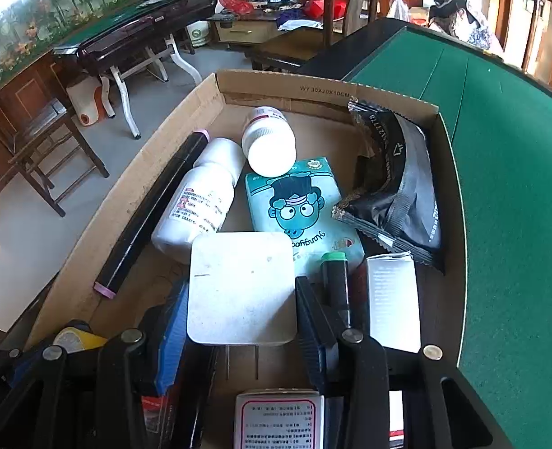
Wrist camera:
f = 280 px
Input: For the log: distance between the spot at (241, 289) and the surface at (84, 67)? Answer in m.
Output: It's about 1.458 m.
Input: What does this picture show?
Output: A gripper holds a white, square-faced object over an open cardboard box of bottles, markers and small packages, beside a green surface.
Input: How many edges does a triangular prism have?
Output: A triangular prism has nine edges.
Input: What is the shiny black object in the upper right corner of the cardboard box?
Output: A crinkled black packet
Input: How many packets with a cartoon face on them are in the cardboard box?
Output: One
